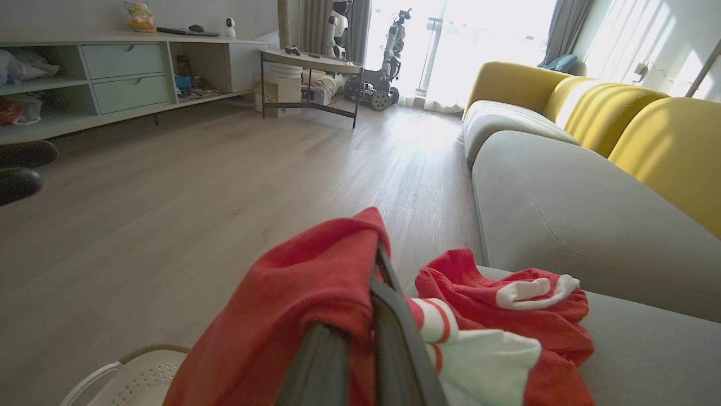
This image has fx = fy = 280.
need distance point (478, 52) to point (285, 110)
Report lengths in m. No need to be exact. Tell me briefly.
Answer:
The actual distance between point (478, 52) and point (285, 110) is close to 2.5 m.
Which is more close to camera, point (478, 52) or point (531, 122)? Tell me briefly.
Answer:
In the depth comparison of point (478, 52) and point (531, 122), the closer one is point (531, 122).
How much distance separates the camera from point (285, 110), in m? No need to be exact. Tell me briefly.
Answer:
Point (285, 110) has a depth from the camera of 2.5 m.
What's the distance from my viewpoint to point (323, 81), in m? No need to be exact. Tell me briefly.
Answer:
Point (323, 81) has a depth from the camera of 3.1 m.
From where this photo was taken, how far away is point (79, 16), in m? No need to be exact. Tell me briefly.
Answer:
From the lens, point (79, 16) is about 1.4 m away.
